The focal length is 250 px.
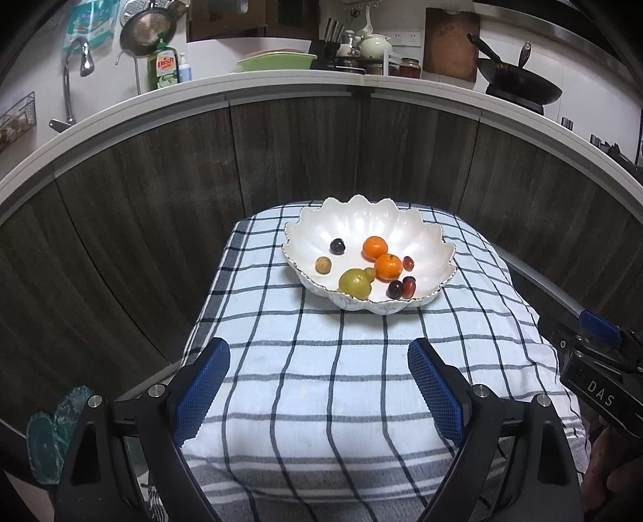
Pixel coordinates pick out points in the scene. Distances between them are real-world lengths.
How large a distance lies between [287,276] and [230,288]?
99mm

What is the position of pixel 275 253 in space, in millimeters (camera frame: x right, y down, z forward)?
(-80, -37, 455)

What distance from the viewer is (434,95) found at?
45.7 cm

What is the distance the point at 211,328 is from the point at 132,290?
0.33 meters

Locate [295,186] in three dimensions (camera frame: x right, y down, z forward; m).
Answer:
(-0.067, -0.250, 0.674)

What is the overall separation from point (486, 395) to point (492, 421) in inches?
0.53

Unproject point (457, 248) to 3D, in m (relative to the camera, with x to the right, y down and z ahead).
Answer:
(0.296, -0.053, 0.464)

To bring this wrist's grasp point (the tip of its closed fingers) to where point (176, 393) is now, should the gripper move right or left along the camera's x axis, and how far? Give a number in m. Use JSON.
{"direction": "left", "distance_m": 0.049}

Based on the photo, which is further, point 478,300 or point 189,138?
point 189,138

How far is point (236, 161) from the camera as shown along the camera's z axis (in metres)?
0.51

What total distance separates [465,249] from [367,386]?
0.37 meters

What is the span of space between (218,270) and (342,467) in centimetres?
36.1

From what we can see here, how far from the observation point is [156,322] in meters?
0.56

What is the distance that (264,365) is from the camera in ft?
0.96

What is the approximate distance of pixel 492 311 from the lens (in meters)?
0.34

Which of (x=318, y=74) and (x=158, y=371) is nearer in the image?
(x=318, y=74)

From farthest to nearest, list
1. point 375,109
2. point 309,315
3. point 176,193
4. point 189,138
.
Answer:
point 375,109
point 176,193
point 189,138
point 309,315

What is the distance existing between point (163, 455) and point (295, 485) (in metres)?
0.22

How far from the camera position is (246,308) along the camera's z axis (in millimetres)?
361

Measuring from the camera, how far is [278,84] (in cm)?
43.9

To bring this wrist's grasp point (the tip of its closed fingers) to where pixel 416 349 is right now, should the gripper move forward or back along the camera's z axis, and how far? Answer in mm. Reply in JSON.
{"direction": "back", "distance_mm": 29}

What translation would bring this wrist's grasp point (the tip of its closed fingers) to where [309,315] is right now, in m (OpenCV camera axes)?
(-0.013, 0.026, 0.225)

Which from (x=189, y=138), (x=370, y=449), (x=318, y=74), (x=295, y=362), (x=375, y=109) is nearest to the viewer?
(x=370, y=449)

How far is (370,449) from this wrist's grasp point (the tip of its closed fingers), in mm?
183

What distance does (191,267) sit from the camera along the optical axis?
570mm

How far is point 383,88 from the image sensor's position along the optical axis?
0.56m
